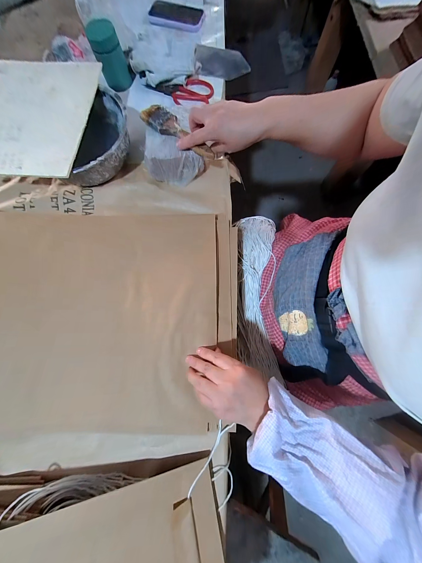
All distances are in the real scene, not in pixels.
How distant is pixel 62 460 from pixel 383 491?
17.16 inches

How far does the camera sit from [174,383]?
0.299 m

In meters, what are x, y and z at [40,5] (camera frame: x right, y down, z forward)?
(-0.544, -0.882, 0.597)

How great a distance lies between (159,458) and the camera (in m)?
0.296

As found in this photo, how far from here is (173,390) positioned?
0.974ft

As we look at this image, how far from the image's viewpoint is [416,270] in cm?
15.5

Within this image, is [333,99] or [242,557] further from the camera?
[242,557]

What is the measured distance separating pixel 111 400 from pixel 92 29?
75.9 cm

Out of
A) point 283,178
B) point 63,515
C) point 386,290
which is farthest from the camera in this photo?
point 283,178

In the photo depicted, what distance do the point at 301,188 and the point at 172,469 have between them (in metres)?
1.330

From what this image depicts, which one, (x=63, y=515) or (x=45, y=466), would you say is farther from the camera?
(x=45, y=466)

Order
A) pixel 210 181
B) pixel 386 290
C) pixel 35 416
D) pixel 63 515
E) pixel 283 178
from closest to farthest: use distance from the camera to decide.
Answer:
pixel 386 290
pixel 63 515
pixel 35 416
pixel 210 181
pixel 283 178

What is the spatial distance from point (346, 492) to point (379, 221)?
28.3 cm

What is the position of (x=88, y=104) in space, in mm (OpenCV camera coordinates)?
(-243, -350, 370)

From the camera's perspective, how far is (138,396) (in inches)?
11.48

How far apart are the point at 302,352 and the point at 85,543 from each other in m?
0.388

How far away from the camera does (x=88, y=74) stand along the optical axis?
0.385 meters

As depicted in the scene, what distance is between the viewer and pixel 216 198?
0.401m

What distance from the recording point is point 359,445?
0.216 m

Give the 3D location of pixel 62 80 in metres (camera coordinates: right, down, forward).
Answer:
(-0.304, -0.412, 0.383)

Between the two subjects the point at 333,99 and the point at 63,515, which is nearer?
the point at 63,515

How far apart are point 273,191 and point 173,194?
923 mm

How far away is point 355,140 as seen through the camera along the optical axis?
30.9 cm
